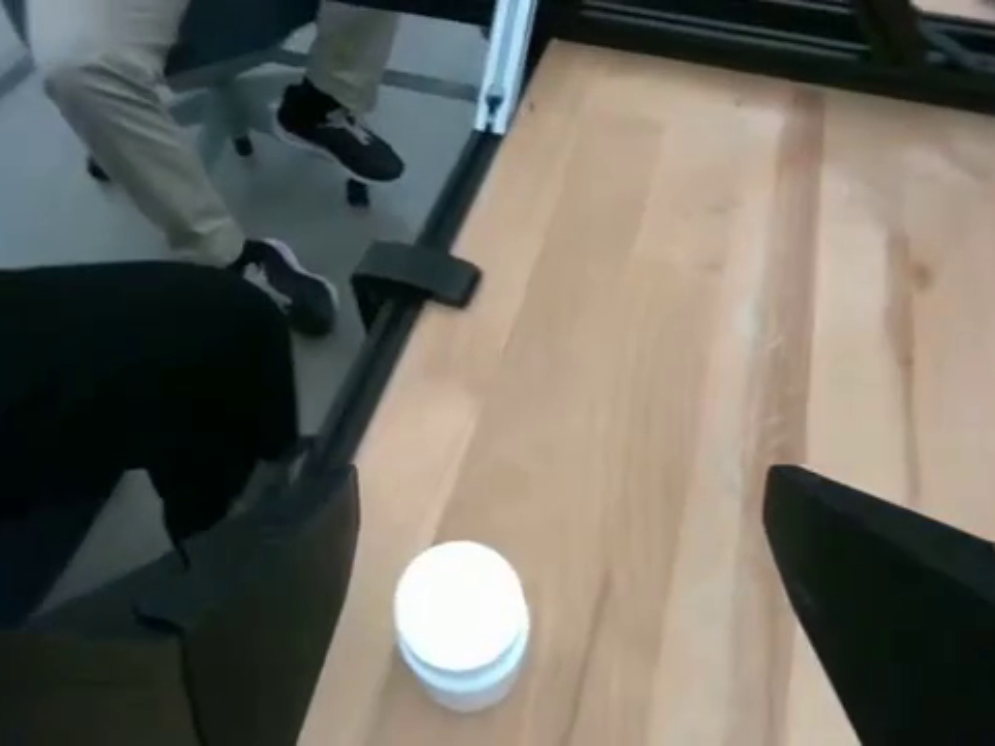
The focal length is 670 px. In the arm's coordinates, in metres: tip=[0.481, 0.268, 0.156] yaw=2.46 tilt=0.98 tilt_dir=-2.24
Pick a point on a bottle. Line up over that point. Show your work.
Bottle: at (459, 618)
Going straight down, the gripper lands at: (536, 682)
Gap right in the image ≈ -0.023 m
Gap up in the image ≈ 0.002 m
Image right, in the arm's axes = (cos(yaw), sin(yaw)) = (cos(2.46), sin(2.46)) = (-0.777, 0.630)
Image up, in the arm's axes = (-sin(yaw), cos(yaw)) = (-0.630, -0.777)
Move = gap right × image right + gap up × image up = -0.023 × (-0.777, 0.630) + 0.002 × (-0.630, -0.777) = (0.017, -0.016) m
Goal = tip + move = (0.481, 0.268) + (0.017, -0.016) = (0.498, 0.252) m
Length of the move = √(0.017² + (-0.016)²) = 0.023 m
Lined up to begin with (within 0.02 m)? 0.023 ≥ 0.02, so no
